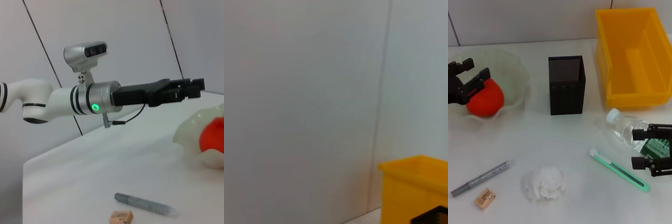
Depth-wise, of the green light at pixel <94, 107> and the spot at <184, 67>, the nearer is the green light at pixel <94, 107>.
The distance from the camera to the spot at <187, 95> is 474 mm.
The camera is separated from the spot at <180, 143> by 519 mm.
The camera sees the spot at <185, 25> at a depth of 848 mm.
The straight-line distance between the green light at pixel <94, 107> and the spot at <107, 14> is 458 mm.
The depth at the spot at <107, 14> is 881 mm.
As the crow flies, the spot at <53, 33> to the spot at <199, 104> is 475 mm.
The camera sees the spot at <199, 104> at a depth of 798 mm.
